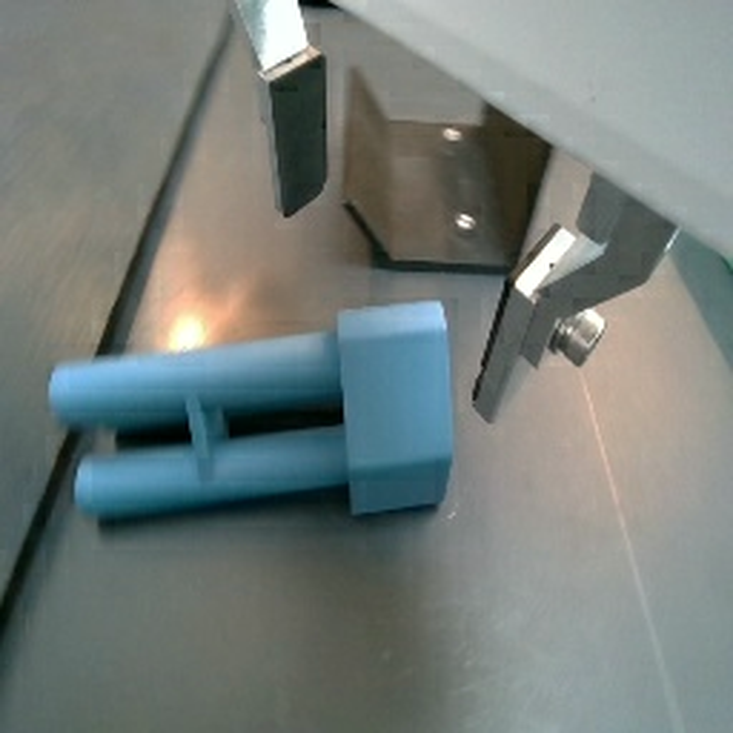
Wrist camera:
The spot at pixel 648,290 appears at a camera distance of 27.0 centimetres.
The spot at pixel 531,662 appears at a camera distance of 16.9 centimetres.
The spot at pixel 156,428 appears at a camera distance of 21.3 centimetres.
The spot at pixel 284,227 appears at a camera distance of 28.6 centimetres.
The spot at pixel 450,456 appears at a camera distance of 17.2 centimetres.
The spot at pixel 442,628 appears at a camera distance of 17.4 centimetres.
